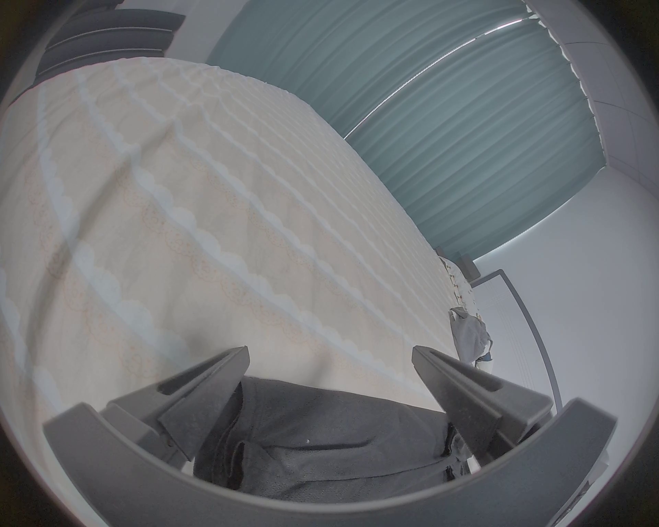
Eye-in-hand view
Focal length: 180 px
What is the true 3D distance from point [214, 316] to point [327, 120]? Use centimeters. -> Just about 159.5 cm.
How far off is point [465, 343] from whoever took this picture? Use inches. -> Approximately 20.2 in.
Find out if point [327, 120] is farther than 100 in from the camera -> nope
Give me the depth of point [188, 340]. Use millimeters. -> 88 mm or so.
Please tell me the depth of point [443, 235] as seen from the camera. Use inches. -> It's about 60.9 in away.
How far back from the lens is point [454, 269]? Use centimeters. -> About 121.6 cm.
